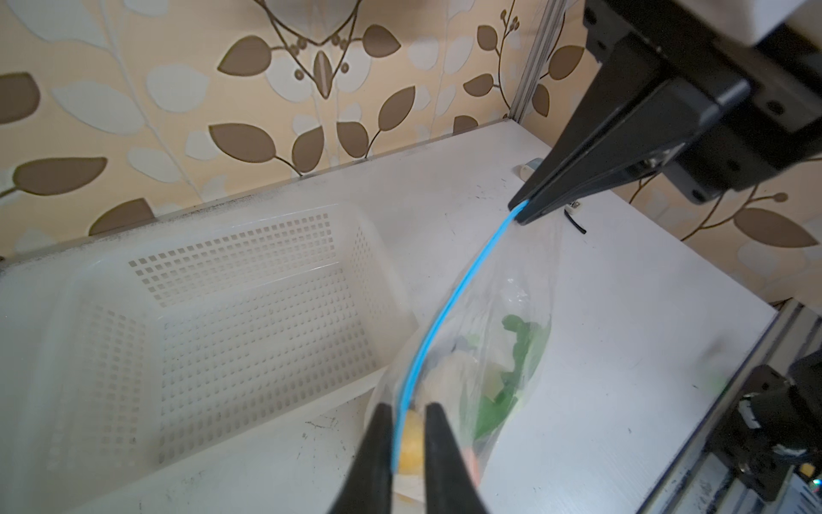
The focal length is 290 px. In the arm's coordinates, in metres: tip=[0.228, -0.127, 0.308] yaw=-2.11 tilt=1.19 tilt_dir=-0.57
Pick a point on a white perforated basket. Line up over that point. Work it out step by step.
White perforated basket: pixel (223, 311)
Where the gripper would land: (407, 422)
Error right in the image: about -0.242 m
Error up in the image: about 0.200 m
Image right, in the arm's axes = (cos(yaw), sin(yaw)) = (cos(-2.11), sin(-2.11)) = (-0.513, -0.858)
Image up, in the arm's axes = (-sin(yaw), cos(yaw)) = (0.858, -0.513)
Move = error right * image right + error up * image up = -0.242 * (-0.513, -0.858) + 0.200 * (0.858, -0.513) = (0.296, 0.105) m
New position = tip + move = (0.228, -0.127) + (0.296, 0.105) = (0.524, -0.022) m
Distance to move = sqrt(0.296^2 + 0.105^2) = 0.314 m
Lined up before moving (within 0.02 m)? 0.314 >= 0.02, so no
